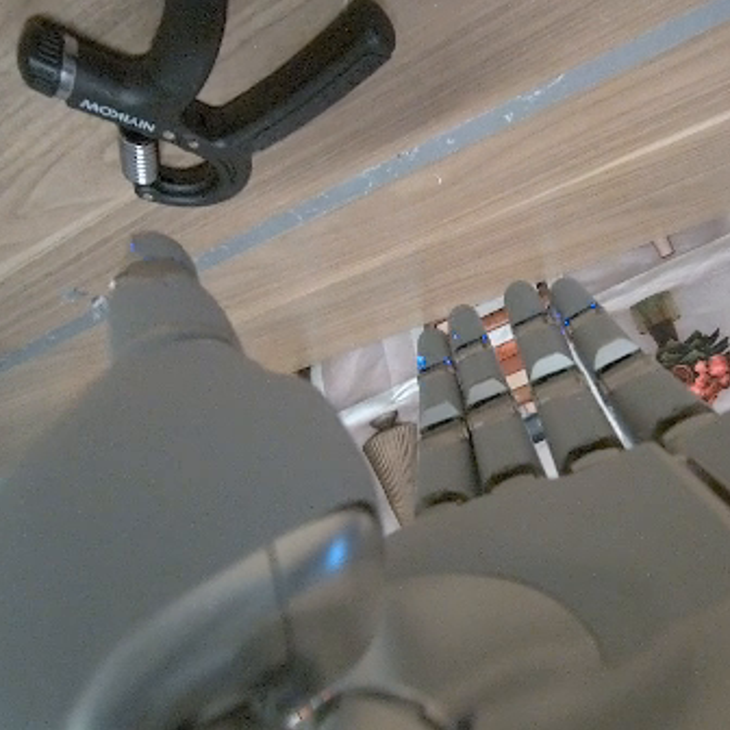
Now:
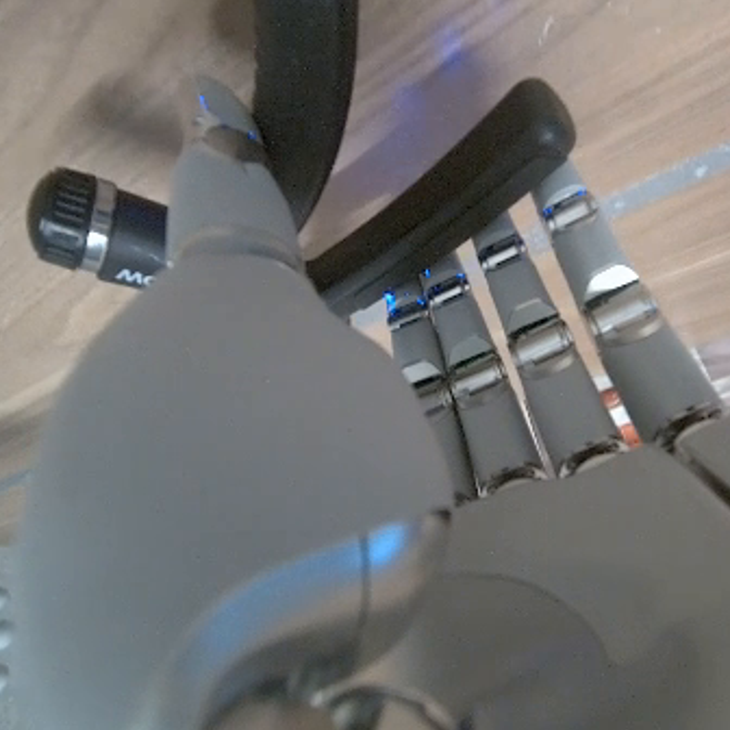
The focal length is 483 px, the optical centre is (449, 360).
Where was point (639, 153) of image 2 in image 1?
[454, 99]
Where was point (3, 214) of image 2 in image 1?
out of view
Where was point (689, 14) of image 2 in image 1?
out of view
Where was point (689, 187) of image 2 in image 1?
[506, 130]
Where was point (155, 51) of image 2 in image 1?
[30, 1]
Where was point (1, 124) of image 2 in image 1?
out of view
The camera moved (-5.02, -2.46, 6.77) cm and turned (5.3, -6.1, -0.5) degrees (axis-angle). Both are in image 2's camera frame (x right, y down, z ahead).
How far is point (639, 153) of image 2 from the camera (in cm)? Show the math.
In image 1: (454, 99)
Lens distortion: small, but non-square pixels can throw off triangulation
Depth by eye ≈ 21.0 cm
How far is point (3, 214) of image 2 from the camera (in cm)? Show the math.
In image 1: out of view, so can't triangulate
Depth by eye ≈ 17.9 cm
